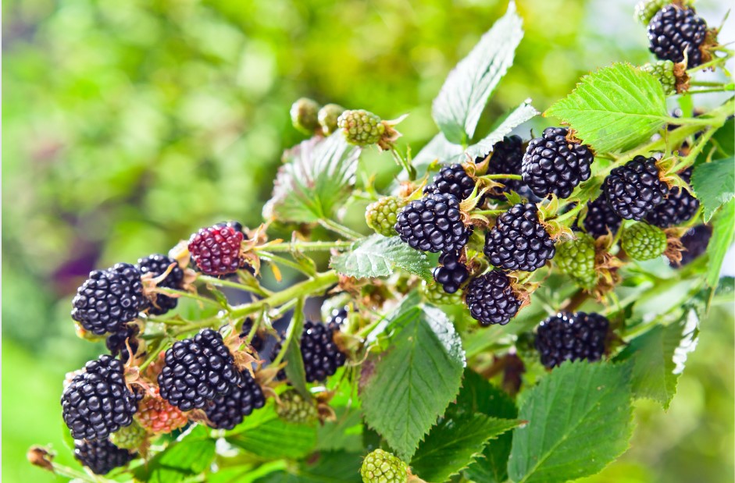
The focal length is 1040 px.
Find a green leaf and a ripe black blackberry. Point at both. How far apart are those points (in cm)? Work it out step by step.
Green leaf: pixel (415, 378), depth ~ 33.2 cm
Ripe black blackberry: pixel (98, 400), depth ~ 30.7 cm
Difference in the image plane ~ 9.4 cm
Depth difference = 33.2 - 30.7 = 2.5 cm
Distance = sqrt(difference in the image plane**2 + depth difference**2) = sqrt(9.4**2 + 2.5**2) = 9.7 cm
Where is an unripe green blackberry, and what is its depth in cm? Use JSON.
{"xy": [578, 260], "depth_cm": 31.7}
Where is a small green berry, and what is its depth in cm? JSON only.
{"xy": [644, 241], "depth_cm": 32.1}
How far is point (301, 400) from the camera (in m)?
0.343
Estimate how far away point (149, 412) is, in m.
0.323
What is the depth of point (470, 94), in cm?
36.1
